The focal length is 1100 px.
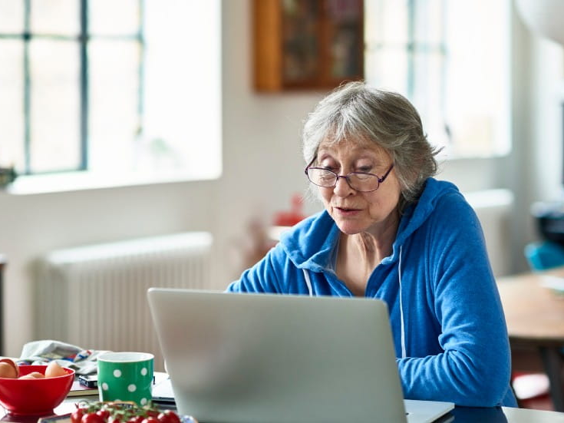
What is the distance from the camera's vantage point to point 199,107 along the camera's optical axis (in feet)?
16.5

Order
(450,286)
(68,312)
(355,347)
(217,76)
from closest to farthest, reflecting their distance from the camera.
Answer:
(355,347) < (450,286) < (68,312) < (217,76)

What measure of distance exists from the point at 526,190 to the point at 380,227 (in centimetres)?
527

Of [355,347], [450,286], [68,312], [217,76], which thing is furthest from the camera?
[217,76]

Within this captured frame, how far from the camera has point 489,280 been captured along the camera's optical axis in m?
1.97

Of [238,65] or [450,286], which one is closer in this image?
[450,286]

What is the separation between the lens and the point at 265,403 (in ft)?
5.33

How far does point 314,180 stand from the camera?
215cm

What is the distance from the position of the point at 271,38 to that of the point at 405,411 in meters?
3.67

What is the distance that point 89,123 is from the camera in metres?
4.72

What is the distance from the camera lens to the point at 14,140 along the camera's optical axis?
4398 millimetres

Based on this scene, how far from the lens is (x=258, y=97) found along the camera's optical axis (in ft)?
17.3

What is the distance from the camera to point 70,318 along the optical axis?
419cm

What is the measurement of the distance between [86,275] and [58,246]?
177 millimetres

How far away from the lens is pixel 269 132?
535 centimetres

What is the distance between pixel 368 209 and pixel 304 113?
349 centimetres

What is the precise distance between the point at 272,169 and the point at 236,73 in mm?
528

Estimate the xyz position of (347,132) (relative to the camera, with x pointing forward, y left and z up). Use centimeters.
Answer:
(209, -12, 15)

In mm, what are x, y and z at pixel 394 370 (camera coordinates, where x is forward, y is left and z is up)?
(1525, -154, -219)

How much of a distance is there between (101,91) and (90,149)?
0.26 meters

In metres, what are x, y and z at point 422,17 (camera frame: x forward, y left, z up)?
(6.78, -0.86, 1.19)

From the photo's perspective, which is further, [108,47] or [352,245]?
[108,47]

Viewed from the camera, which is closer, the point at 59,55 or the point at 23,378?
the point at 23,378
